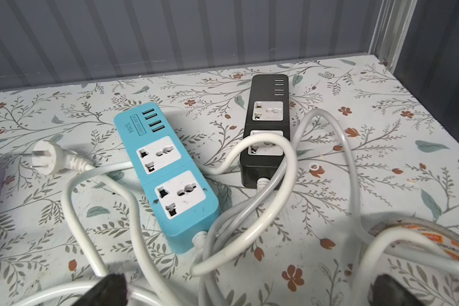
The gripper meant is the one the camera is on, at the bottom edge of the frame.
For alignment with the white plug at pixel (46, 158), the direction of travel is left.
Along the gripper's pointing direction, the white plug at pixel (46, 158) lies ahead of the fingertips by 160 millimetres.
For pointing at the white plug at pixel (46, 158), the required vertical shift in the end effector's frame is down.
